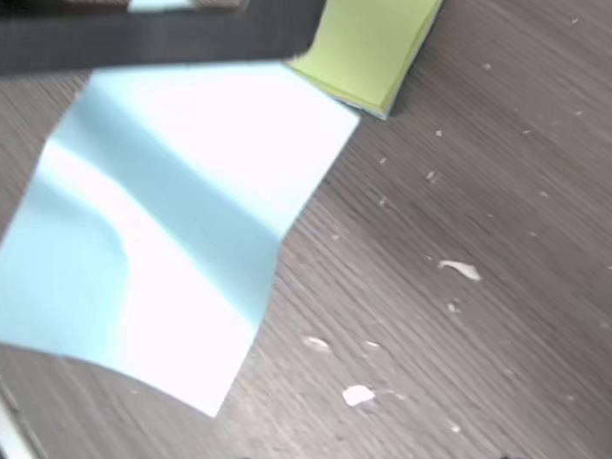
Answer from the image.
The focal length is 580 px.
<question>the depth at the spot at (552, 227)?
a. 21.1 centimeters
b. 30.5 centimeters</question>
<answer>a. 21.1 centimeters</answer>
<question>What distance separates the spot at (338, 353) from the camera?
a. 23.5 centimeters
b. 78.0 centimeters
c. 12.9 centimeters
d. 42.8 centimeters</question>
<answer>a. 23.5 centimeters</answer>
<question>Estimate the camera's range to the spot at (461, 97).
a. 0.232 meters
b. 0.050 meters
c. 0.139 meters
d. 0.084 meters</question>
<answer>a. 0.232 meters</answer>
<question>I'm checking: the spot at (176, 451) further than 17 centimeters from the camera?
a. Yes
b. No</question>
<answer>a. Yes</answer>
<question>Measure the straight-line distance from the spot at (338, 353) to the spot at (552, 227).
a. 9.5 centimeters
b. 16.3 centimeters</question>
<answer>a. 9.5 centimeters</answer>
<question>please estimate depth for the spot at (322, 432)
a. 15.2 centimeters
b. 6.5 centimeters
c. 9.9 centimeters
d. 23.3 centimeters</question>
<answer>d. 23.3 centimeters</answer>
